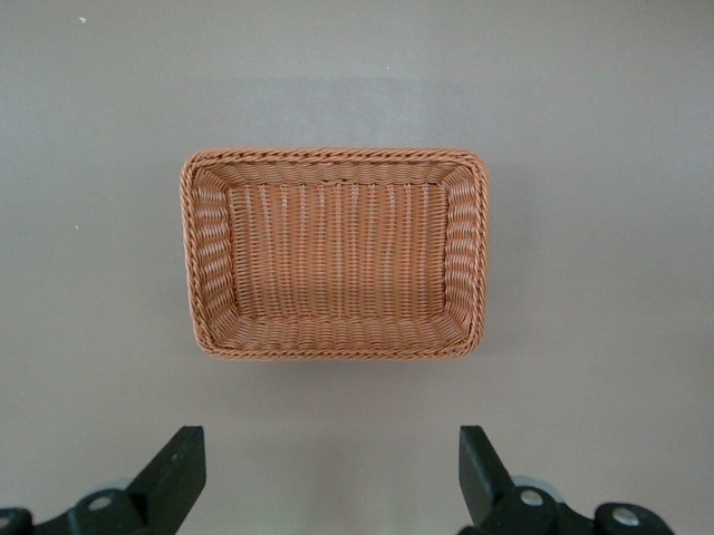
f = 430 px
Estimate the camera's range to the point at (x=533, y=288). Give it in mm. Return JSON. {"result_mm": 560}
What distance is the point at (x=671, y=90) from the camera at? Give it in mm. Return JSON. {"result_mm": 518}
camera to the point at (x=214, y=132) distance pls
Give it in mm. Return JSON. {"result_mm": 521}
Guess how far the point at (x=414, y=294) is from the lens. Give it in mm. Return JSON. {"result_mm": 557}
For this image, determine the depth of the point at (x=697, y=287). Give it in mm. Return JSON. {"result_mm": 562}
